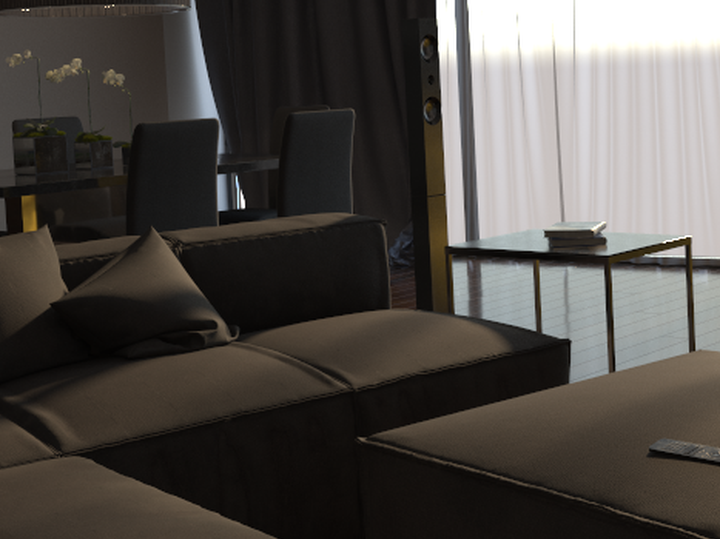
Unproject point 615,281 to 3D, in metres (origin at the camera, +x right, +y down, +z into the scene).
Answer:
(1.30, 0.06, 6.83)

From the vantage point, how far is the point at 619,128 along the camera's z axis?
7244mm

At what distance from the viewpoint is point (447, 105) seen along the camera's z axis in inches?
315

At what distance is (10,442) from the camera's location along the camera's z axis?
2.76m

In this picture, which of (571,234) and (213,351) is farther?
(571,234)

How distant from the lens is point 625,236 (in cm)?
410

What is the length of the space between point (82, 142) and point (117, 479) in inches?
137

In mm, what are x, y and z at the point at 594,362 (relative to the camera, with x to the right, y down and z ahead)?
(862, 345, 4980)

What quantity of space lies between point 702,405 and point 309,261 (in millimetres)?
1664

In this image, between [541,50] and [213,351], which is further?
[541,50]

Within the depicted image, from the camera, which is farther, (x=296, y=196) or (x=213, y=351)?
(x=296, y=196)

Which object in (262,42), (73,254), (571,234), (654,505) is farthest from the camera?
(262,42)

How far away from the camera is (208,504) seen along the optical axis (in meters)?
2.88

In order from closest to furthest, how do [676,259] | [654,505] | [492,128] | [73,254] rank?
[654,505] < [73,254] < [676,259] < [492,128]

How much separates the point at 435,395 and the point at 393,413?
13 cm

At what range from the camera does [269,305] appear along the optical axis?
12.7 feet

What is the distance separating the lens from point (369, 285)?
407cm

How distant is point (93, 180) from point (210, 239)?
1490mm

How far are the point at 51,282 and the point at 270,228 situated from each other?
2.50 feet

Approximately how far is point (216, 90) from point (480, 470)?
682 cm

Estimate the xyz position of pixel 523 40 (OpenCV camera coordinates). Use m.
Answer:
(0.92, -1.29, 7.53)

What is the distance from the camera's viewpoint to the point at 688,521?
6.72ft

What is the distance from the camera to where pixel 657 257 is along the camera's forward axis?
727cm
